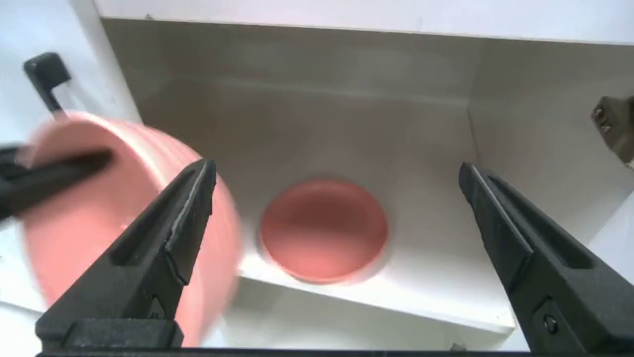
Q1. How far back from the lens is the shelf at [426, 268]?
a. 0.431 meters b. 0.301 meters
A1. a. 0.431 meters

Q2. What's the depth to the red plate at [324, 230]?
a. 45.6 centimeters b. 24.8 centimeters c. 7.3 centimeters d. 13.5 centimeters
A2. a. 45.6 centimeters

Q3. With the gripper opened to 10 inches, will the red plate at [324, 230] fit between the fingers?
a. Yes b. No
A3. a. Yes

